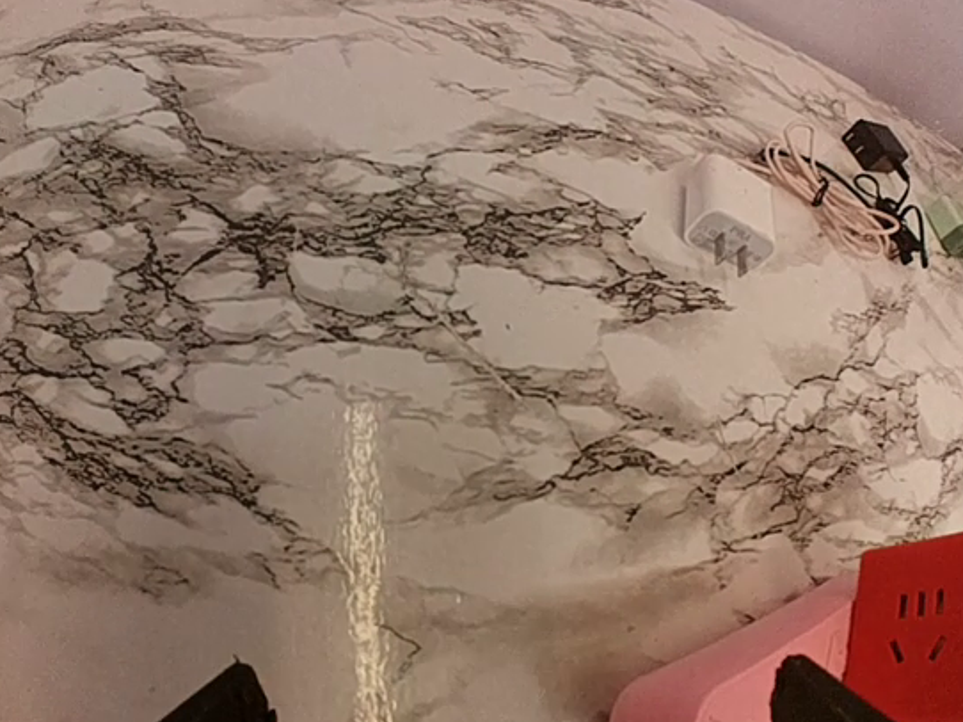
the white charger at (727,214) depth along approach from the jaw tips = 19.0 centimetres
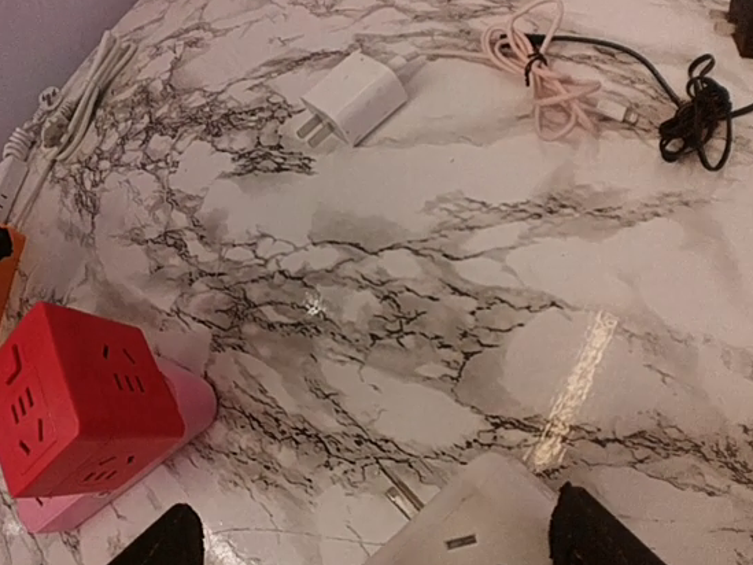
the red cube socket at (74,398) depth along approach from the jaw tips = 4.6 centimetres
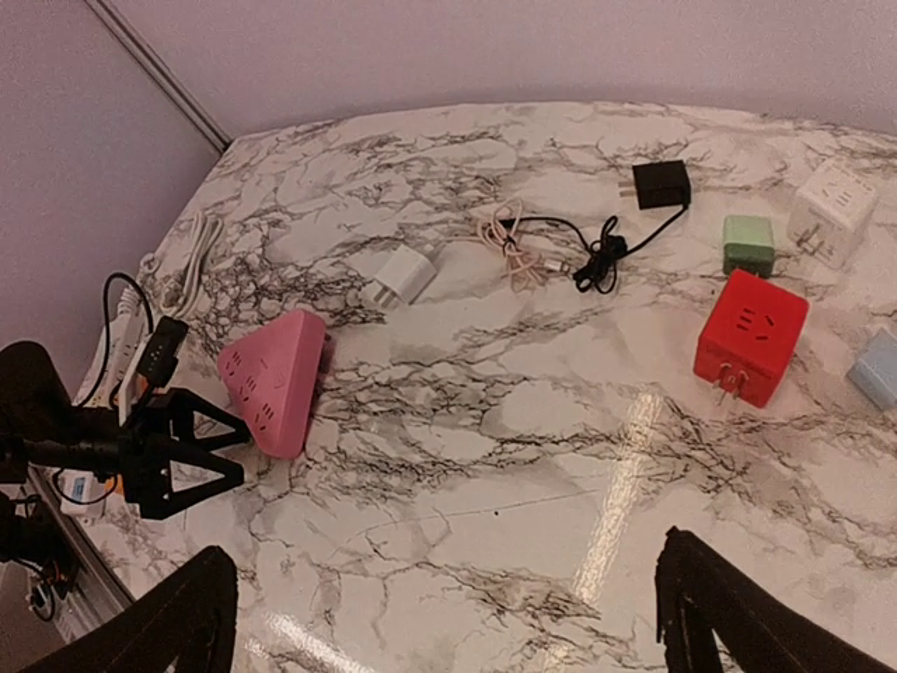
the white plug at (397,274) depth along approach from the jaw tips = 35.5 centimetres
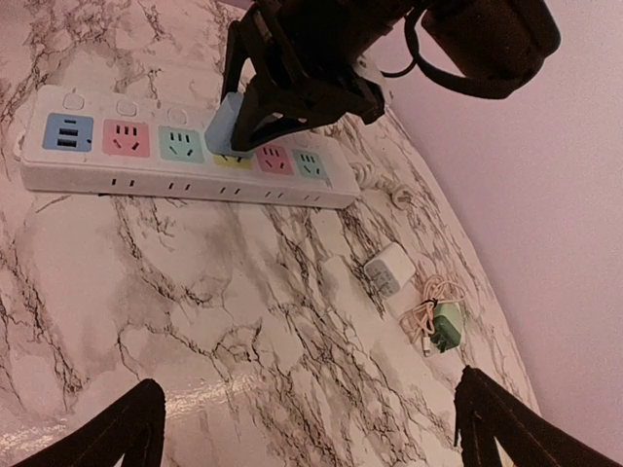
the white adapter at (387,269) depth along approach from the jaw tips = 20.1 centimetres
